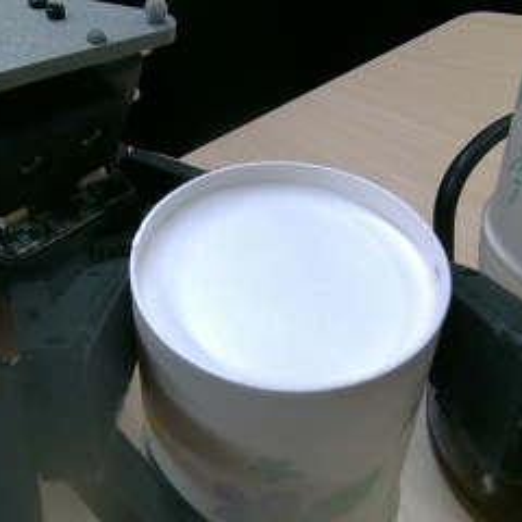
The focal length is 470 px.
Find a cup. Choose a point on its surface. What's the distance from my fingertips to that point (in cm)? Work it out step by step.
Where the fingertips would meet: pixel (271, 288), depth ≈ 11.2 cm
Cup: pixel (290, 264), depth ≈ 8.2 cm
Forward = object depth − fingertip depth = 8.2 − 11.2 = -3.0 cm
Right of the fingertips ≈ 0.1 cm
Down from the fingertips ≈ -0.6 cm
Distance = √(forward² + right² + down²) = √((-3.0)² + 0.1² + (-0.6)²) = 3.1 cm
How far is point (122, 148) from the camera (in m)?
0.165
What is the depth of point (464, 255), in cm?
28.3
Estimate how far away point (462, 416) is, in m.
0.083
